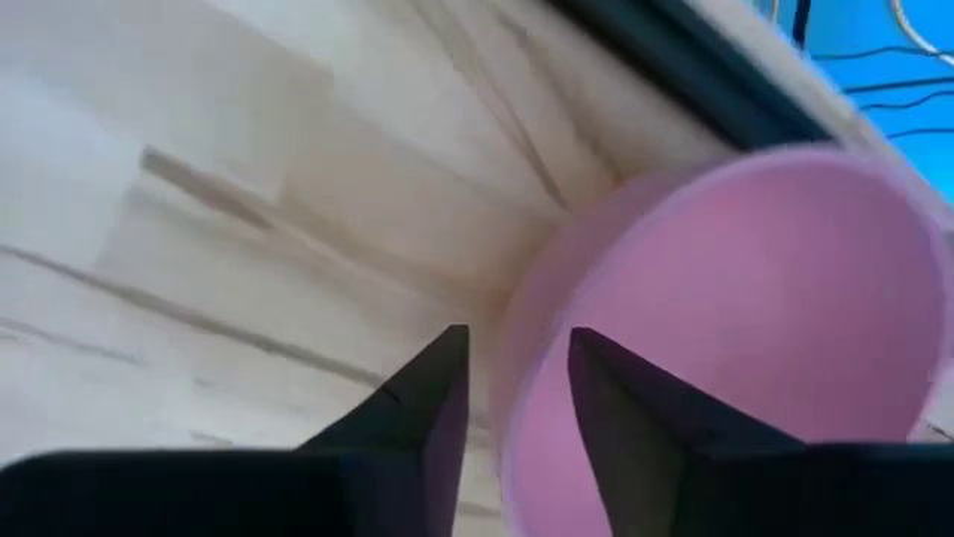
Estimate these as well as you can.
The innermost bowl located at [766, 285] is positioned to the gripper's right.
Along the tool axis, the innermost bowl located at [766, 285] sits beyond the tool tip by 0.065 m.
